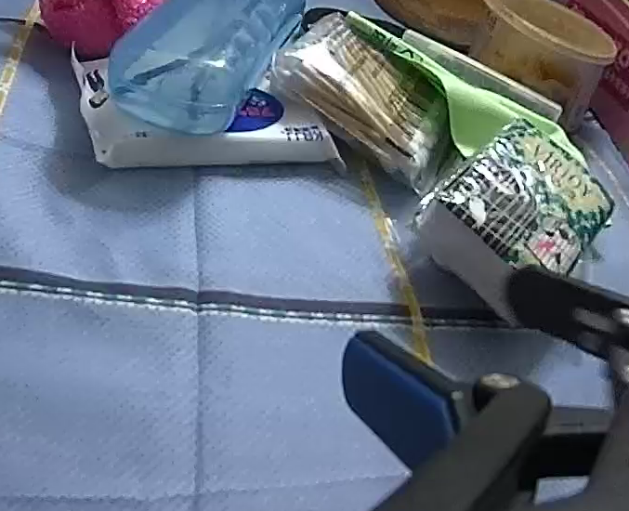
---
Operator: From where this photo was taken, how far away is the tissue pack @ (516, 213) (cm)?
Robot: About 23.8 cm from the camera.
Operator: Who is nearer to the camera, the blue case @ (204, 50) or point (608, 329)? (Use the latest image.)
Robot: Looks like point (608, 329).
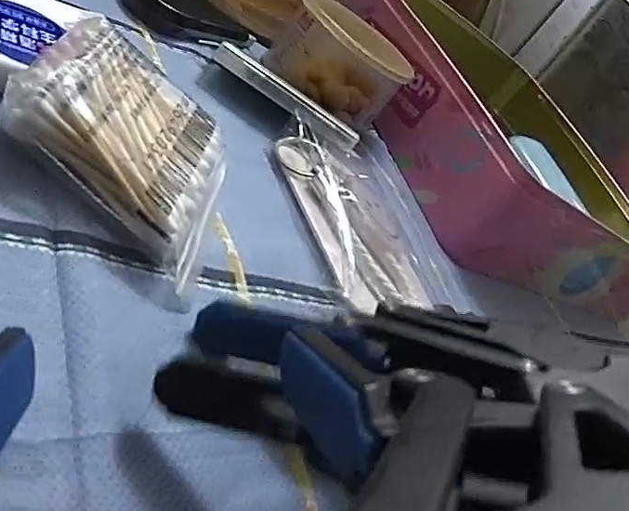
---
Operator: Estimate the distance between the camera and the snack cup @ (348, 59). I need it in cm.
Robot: Somewhere near 39.4 cm.
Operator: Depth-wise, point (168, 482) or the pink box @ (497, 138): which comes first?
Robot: I'd say point (168, 482).
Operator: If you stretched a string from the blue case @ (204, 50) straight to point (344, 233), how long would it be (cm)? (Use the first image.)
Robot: Somewhere around 8.7 cm.
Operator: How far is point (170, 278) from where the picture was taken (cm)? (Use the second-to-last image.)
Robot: It's about 22.3 cm away.
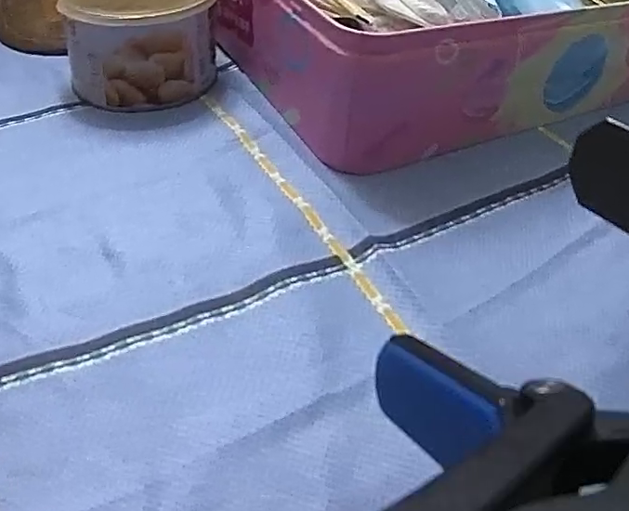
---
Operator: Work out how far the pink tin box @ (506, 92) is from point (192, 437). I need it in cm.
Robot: It's about 22.4 cm.
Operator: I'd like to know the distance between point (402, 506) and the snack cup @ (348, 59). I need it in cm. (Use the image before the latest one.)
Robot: Straight line: 35.0 cm.
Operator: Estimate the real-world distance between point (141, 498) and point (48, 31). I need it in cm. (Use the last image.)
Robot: About 32.5 cm apart.
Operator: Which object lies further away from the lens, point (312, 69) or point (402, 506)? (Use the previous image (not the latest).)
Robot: I think point (312, 69).
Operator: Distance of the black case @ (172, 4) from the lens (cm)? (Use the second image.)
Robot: 35.8 cm, roughly.
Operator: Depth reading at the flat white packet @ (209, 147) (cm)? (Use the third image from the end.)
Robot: 26.1 cm, roughly.
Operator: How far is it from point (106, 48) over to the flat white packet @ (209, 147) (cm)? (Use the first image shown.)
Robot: The distance is about 7.8 cm.
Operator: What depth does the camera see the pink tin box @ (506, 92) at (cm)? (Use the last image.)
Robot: Maybe 33.0 cm.
